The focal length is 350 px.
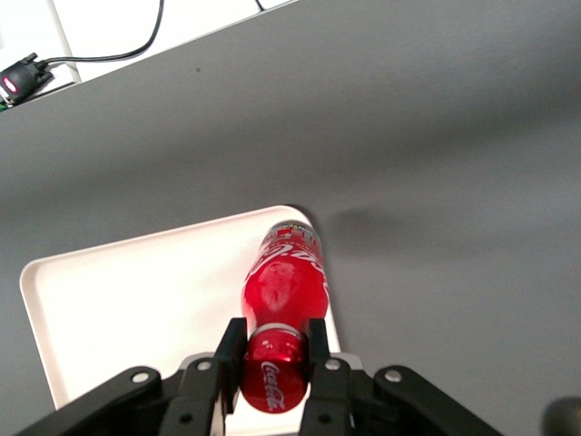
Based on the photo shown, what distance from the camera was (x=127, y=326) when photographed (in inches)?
16.41

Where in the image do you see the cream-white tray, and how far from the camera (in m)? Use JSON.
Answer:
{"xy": [128, 291], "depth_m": 0.412}

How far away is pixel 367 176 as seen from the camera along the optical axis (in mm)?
369

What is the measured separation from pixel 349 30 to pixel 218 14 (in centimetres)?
14.5

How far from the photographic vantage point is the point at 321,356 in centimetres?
11.6

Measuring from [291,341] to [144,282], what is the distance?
13.13 inches

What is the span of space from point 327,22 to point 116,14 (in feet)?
0.79

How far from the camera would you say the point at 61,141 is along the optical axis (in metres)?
0.40

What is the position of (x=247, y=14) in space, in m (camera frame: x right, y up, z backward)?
(-0.051, 0.220, -0.375)

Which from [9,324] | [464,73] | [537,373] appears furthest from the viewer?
[9,324]

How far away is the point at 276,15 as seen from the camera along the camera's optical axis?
1.189 ft

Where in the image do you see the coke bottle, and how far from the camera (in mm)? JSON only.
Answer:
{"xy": [286, 289], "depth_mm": 164}

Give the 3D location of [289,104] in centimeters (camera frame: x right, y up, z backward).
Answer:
(-0.6, 12.0, -37.0)

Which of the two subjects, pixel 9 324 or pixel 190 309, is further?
pixel 9 324

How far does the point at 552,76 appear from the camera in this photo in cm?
33.8

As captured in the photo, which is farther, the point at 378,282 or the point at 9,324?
the point at 9,324

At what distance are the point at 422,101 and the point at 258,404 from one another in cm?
32.9

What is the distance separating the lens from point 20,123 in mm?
405

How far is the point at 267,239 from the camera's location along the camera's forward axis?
245 mm
